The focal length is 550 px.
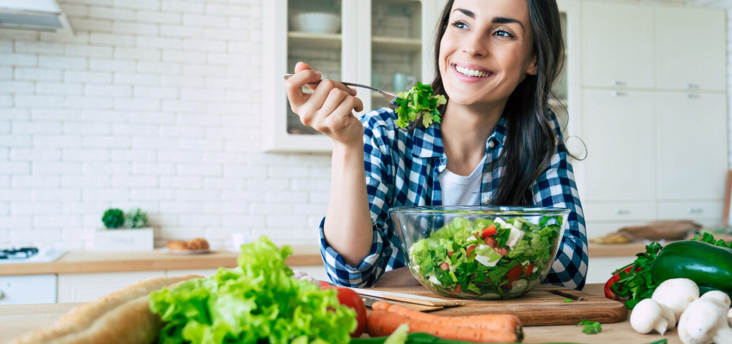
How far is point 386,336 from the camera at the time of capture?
2.36 feet

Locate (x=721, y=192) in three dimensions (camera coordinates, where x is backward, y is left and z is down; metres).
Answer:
(-3.54, -2.28, 0.13)

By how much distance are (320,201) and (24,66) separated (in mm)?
1683

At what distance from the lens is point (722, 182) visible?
11.6 feet

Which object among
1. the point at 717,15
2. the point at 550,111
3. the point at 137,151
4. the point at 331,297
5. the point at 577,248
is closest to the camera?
the point at 331,297

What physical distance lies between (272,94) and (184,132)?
57 cm

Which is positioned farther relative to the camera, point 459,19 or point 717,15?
point 717,15

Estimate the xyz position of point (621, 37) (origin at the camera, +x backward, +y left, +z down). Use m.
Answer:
(-3.34, -1.55, -0.82)

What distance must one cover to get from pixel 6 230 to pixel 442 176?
241 centimetres

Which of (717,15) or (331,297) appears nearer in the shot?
(331,297)

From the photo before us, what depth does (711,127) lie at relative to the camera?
138 inches

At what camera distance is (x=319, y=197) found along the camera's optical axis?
10.5 feet

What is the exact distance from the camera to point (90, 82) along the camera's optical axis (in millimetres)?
2906

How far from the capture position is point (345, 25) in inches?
115

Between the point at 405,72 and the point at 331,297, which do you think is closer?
the point at 331,297

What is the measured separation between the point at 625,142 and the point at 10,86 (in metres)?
3.43

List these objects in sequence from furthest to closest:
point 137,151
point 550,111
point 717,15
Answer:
point 717,15, point 137,151, point 550,111

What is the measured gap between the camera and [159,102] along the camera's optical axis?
9.83ft

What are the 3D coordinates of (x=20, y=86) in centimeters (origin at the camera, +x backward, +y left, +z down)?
(-280, 176, -44)

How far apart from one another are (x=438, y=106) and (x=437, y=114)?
0.31m

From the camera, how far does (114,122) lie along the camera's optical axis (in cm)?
294

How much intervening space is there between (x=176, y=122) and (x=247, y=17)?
720 mm

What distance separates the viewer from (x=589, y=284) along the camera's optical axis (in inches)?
53.4
